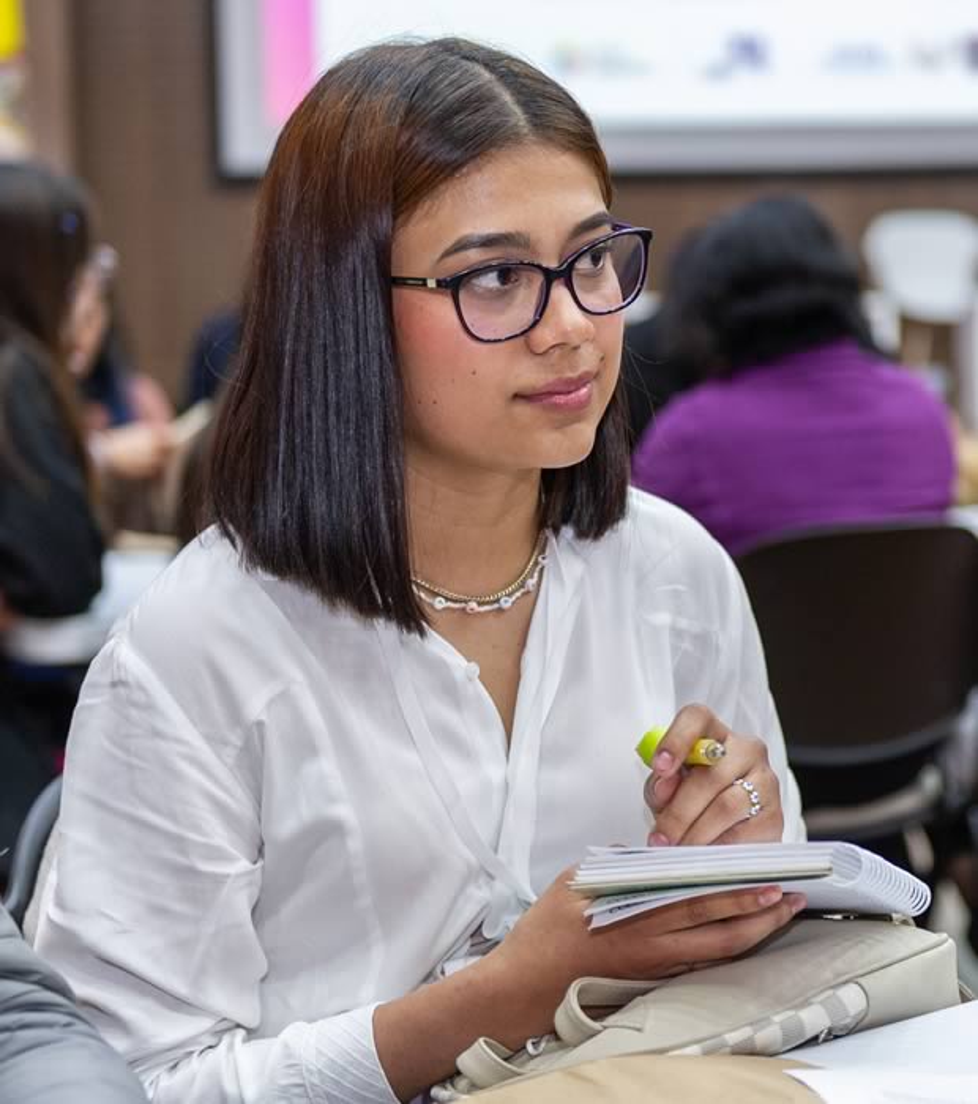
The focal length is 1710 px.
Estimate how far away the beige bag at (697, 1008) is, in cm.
118.5
